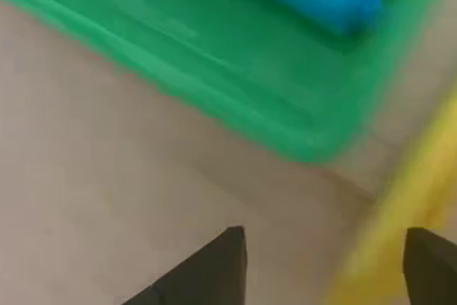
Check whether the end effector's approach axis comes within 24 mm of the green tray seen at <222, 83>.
no

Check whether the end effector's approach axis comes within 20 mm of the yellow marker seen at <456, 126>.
no

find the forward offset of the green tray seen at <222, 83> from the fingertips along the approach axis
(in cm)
3.9 cm

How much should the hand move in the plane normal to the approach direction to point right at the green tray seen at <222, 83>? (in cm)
left 3.0 cm and up 3.3 cm

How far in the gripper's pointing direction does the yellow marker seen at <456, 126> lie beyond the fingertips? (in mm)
24 mm

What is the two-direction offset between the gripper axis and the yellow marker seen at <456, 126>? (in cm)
right 3.6 cm and up 2.4 cm

